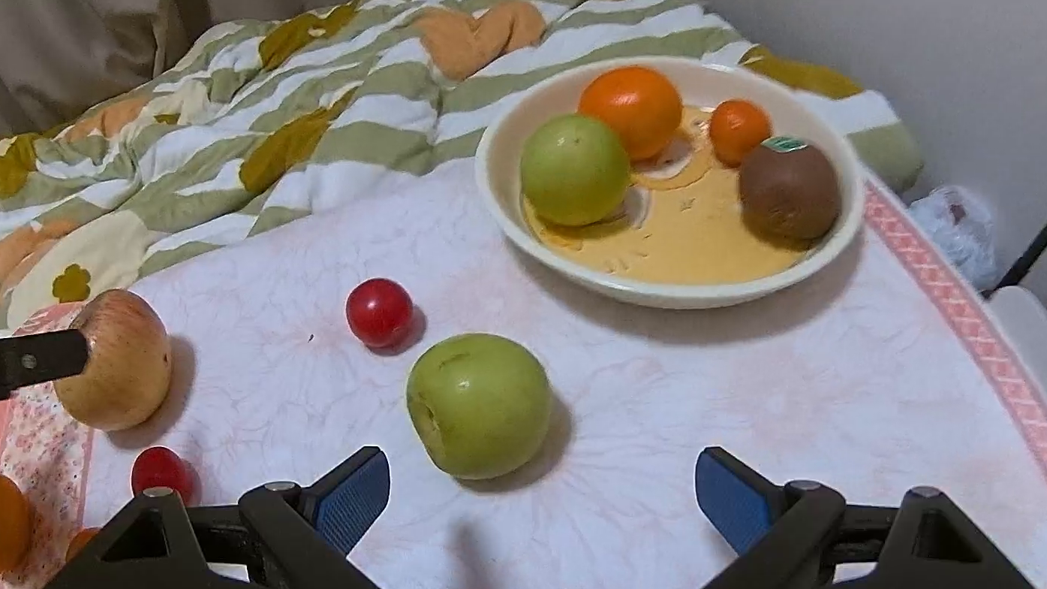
### Tap the smaller tomato at (378, 306) on its left side, camera view. Does the smaller tomato at (378, 306) end up closer or farther, relative to the red tomato at (157, 469)?
farther

### A vertical partition drawn in the image halfway between the red tomato at (157, 469) and the green apple at (478, 394) splits the picture in two. Which part holds the red tomato at (157, 469): left or right?
left

